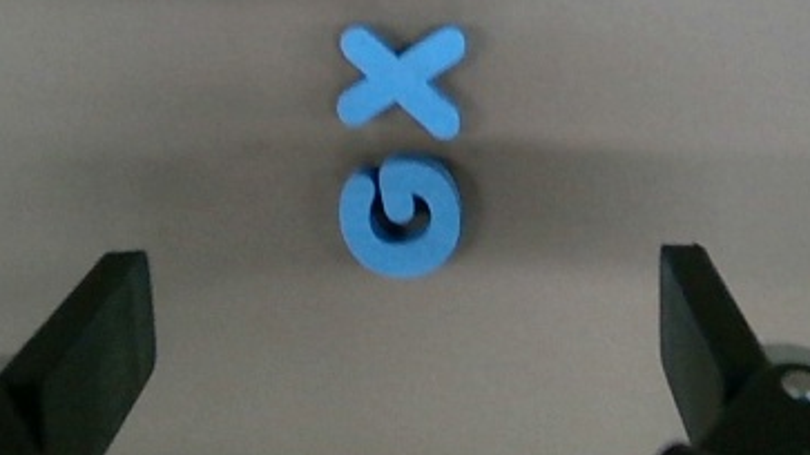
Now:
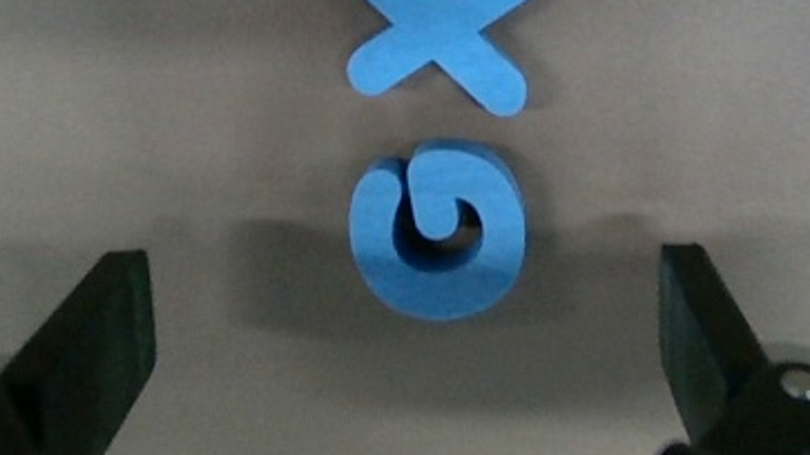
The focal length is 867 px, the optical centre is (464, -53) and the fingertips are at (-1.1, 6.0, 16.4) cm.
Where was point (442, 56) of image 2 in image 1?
[402, 99]
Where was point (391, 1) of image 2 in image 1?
[366, 61]
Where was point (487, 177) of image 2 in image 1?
[434, 180]
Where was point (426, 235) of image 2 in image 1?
[392, 219]
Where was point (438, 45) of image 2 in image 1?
[399, 91]
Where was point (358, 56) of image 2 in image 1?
[343, 99]
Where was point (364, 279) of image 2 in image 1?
[350, 249]
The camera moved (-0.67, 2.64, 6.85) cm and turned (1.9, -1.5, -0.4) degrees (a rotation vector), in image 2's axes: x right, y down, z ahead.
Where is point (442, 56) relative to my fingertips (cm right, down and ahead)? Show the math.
Match in image 1: (402, 99)
Lens distortion: small
With the camera's turn undone = (402, 99) rotated by (-1.9, 1.5, 0.4) degrees = (423, 128)
Disparity in y = 128 − 56 = 72 px
Pixels from centre = 128 − (-53) = 181 px
Depth = (focal length × move down − pixels from centre × move ahead) ÷ disparity = (867 × 2.64 − 181 × 6.85) ÷ 72 = (2288.88 − 1239.85) ÷ 72 = 1049.03 ÷ 72 = 14.6 cm
Right of the camera = (x − centre x) × depth ÷ focal length = (442 − 464) × 14.6 ÷ 867 = -0.4 cm
Down from the camera = (y − centre y) × depth ÷ focal length = (56 − (-53)) × 14.6 ÷ 867 = 1.8 cm
From the fingertips = (right, down, depth) − fingertips = (-0.4, 1.8, 14.6) − (-1.1, 6.0, 16.4) = (0.7, -4.2, -1.8) cm
Between the fingers? no
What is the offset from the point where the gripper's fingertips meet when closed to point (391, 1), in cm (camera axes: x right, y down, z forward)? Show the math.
Match in image 1: (366, 61)
Lens distortion: small
With the camera's turn undone = (366, 61) rotated by (-1.9, 1.5, 0.4) degrees = (388, 89)
Disparity in y = 89 − 1 = 88 px
Pixels from centre = 89 − (-53) = 142 px
Depth = (focal length × move down − pixels from centre × move ahead) ÷ disparity = (867 × 2.64 − 142 × 6.85) ÷ 88 = (2288.88 − 972.7) ÷ 88 = 1316.18 ÷ 88 = 15.0 cm
Right of the camera = (x − centre x) × depth ÷ focal length = (391 − 464) × 15.0 ÷ 867 = -1.3 cm
Down from the camera = (y − centre y) × depth ÷ focal length = (1 − (-53)) × 15.0 ÷ 867 = 0.9 cm
From the fingertips = (right, down, depth) − fingertips = (-1.3, 0.9, 15.0) − (-1.1, 6.0, 16.4) = (-0.2, -5.1, -1.4) cm
Between the fingers? no
